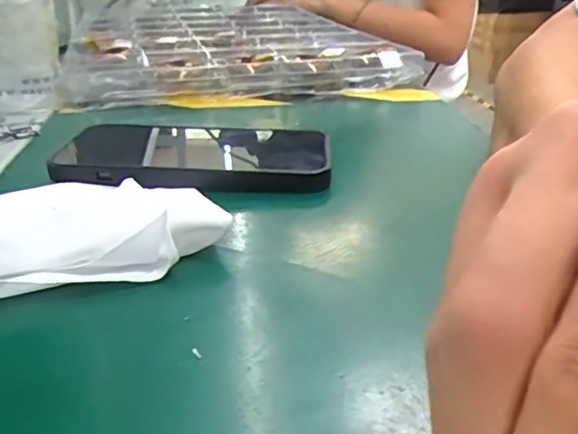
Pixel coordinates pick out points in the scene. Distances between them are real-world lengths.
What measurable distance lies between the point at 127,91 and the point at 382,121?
0.216m

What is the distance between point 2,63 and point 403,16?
2.251ft

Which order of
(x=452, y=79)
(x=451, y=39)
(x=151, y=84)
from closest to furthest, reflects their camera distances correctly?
1. (x=151, y=84)
2. (x=451, y=39)
3. (x=452, y=79)

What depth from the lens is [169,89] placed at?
1.534 ft

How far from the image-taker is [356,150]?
0.520 m

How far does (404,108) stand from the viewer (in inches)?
20.35

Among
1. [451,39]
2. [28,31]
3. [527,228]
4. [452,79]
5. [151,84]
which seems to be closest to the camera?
[527,228]

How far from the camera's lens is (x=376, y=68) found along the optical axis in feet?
1.677

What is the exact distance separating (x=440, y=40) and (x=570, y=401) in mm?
930

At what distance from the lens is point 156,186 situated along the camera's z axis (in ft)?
0.988

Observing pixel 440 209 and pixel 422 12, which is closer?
pixel 440 209

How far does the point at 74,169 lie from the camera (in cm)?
30.1

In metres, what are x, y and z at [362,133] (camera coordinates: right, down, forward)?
(0.064, -0.072, 0.517)

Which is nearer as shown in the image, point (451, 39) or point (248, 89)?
point (248, 89)

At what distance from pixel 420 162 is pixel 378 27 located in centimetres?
47.0

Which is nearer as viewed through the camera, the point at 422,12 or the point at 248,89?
the point at 248,89

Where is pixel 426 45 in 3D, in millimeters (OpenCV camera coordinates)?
(219, -272, 943)

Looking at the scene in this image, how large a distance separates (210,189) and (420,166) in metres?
0.283

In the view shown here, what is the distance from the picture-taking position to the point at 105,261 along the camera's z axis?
22.1 cm

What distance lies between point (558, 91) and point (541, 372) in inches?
8.69

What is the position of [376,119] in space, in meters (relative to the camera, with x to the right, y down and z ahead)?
(0.076, -0.085, 0.517)

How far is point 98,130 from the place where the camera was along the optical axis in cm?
36.7

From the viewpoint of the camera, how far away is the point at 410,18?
94.7 cm
